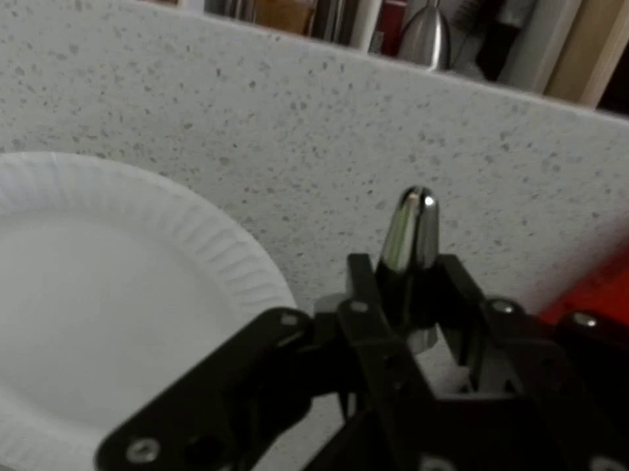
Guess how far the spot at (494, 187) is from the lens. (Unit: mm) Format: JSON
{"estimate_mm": 233}
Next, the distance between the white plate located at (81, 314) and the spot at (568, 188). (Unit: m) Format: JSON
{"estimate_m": 0.262}
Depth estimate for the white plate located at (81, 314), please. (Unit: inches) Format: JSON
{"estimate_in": 10.4}
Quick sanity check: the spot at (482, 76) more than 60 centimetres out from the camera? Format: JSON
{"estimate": false}
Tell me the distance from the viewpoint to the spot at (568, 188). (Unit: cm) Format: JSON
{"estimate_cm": 23.3}
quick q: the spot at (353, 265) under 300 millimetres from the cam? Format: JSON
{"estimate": true}
